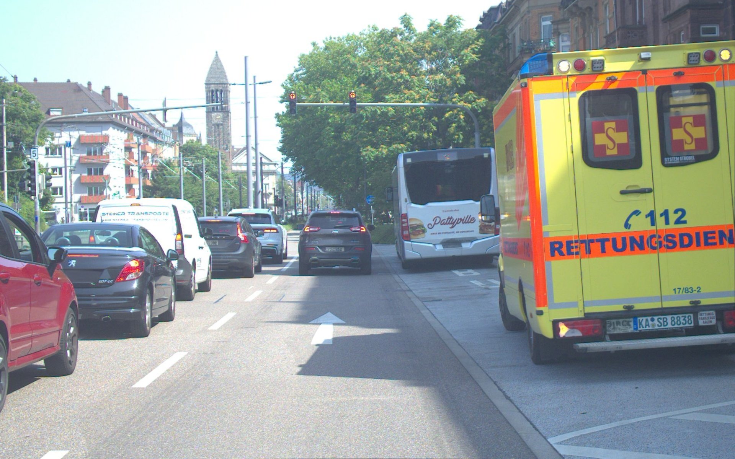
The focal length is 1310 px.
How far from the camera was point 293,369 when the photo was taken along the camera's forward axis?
40.8 ft

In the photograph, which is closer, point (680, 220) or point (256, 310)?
point (680, 220)

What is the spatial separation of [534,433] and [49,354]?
14.1 ft

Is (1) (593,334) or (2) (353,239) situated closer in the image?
(1) (593,334)

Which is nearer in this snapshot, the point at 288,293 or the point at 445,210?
the point at 288,293

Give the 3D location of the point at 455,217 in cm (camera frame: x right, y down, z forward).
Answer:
(224, -18, 3242)

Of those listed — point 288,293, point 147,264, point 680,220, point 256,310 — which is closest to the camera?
point 680,220

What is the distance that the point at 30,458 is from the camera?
7894 millimetres

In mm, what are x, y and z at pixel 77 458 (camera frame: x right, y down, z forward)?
(-1755, 1421, 8010)

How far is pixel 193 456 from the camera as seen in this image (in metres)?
8.01

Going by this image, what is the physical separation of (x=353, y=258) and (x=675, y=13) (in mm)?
25381

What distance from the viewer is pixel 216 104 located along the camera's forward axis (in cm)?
4923

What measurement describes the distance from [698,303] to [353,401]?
3.01 m

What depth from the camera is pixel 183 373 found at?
12.3 meters

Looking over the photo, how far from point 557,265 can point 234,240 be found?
20103 millimetres

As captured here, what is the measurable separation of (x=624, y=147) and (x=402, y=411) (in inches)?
118

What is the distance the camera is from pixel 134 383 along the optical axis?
37.7 feet

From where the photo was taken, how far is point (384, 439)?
855 cm

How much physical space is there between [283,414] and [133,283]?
618cm

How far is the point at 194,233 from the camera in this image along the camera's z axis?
22.5 meters

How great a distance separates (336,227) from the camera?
32.1 m

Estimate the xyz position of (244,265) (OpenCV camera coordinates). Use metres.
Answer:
(-2.86, 0.97, 31.22)

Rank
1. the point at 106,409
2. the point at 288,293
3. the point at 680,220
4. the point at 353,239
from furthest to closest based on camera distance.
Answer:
1. the point at 353,239
2. the point at 288,293
3. the point at 680,220
4. the point at 106,409
